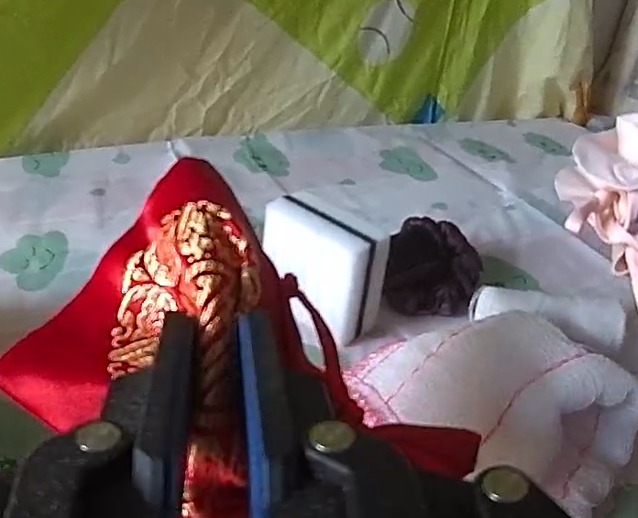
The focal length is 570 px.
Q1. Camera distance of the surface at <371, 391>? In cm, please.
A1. 22.5 centimeters

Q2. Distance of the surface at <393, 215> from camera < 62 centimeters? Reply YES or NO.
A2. YES

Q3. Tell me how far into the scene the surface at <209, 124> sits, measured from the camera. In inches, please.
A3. 19.0 inches

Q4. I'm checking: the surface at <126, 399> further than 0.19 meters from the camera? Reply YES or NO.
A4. NO

